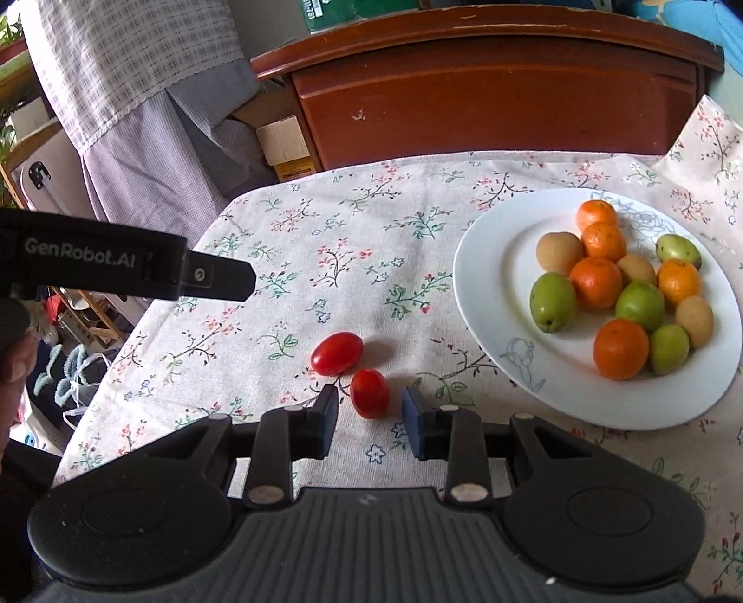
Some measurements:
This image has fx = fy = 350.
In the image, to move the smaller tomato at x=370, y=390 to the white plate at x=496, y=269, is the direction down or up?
Up
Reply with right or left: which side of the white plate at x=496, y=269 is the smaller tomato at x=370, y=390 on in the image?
Left
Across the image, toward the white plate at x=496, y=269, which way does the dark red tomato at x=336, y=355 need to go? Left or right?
Right
